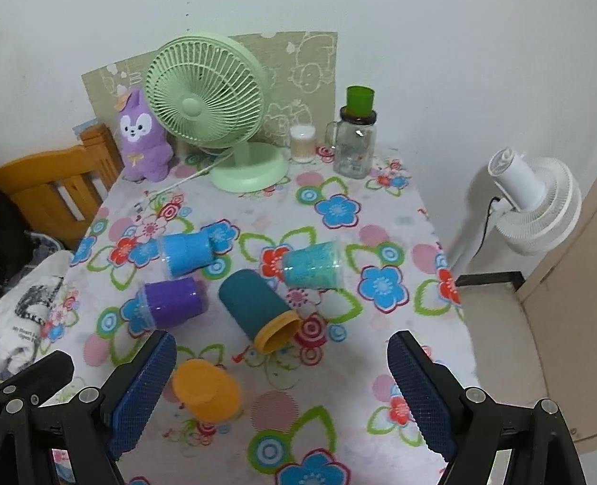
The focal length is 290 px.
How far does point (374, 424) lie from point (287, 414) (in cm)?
10.9

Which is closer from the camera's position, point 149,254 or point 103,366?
point 103,366

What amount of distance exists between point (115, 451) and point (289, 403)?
0.302 meters

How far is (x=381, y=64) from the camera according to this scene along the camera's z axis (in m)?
0.540

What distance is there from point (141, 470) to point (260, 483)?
15.7cm

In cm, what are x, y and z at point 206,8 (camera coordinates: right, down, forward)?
(-17.5, -47.8, 42.9)

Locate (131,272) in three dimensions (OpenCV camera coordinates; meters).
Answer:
(-0.293, 0.051, 0.454)

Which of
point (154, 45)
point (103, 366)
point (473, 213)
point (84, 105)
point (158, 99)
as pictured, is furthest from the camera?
point (473, 213)

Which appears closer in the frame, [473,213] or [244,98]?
[244,98]

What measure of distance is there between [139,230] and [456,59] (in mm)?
795

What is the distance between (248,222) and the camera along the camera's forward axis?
1.722ft

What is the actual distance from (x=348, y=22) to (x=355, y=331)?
0.581m

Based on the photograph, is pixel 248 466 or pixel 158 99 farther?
pixel 158 99

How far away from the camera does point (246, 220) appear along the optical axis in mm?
527

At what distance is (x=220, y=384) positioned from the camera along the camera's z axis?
0.874ft

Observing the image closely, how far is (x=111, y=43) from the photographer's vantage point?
1.449 feet

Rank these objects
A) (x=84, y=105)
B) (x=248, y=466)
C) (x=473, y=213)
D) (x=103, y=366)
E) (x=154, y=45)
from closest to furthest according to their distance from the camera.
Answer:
(x=248, y=466) → (x=103, y=366) → (x=154, y=45) → (x=84, y=105) → (x=473, y=213)

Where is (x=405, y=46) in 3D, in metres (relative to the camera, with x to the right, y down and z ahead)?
(0.239, -0.427, 0.502)

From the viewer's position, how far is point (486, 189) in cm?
79.9

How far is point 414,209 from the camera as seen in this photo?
1.780 ft

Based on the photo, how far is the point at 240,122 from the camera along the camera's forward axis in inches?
16.74

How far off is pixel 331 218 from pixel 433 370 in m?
0.449

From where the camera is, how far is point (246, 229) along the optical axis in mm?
513
